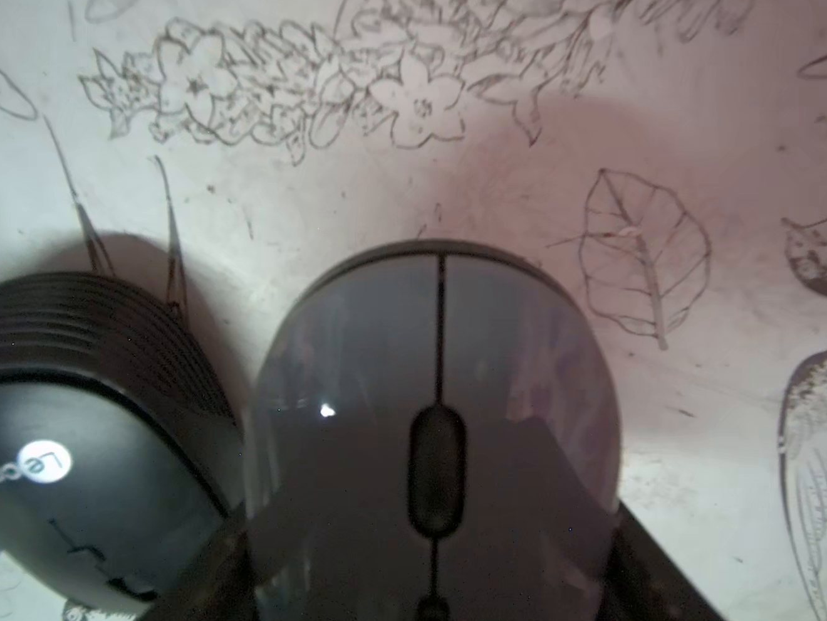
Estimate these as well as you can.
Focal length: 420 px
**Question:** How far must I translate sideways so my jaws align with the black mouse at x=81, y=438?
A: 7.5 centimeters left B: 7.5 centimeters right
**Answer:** A

